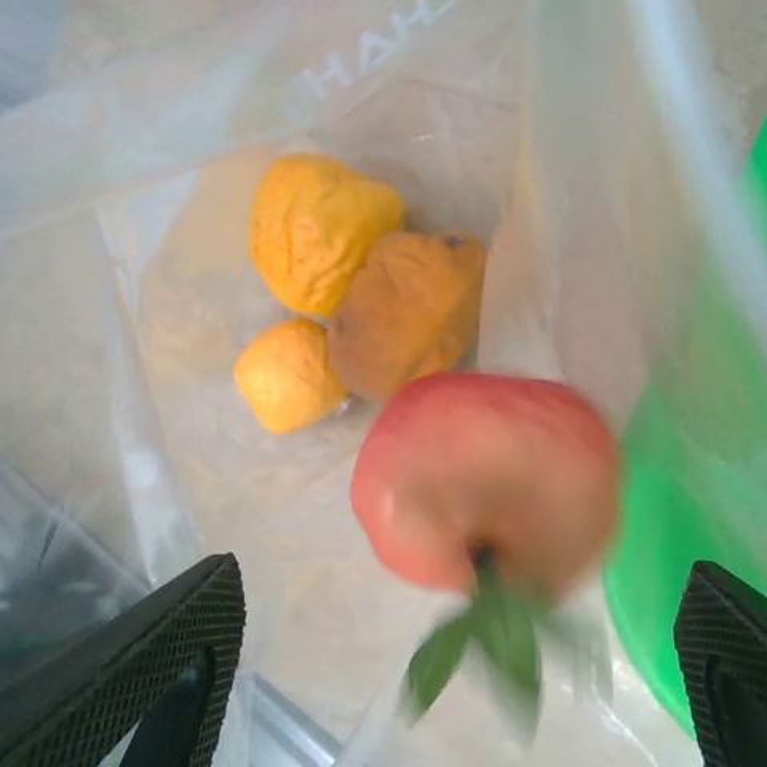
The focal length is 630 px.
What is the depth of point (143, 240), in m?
0.42
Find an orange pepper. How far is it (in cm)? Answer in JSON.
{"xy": [320, 224], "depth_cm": 27.4}
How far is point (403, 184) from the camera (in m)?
0.33
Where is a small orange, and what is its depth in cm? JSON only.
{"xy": [285, 376], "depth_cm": 29.5}
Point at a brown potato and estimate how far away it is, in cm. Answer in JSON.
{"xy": [413, 312], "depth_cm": 25.6}
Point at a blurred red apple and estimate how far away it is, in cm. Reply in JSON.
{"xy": [484, 480], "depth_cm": 12.2}
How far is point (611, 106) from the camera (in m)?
0.28
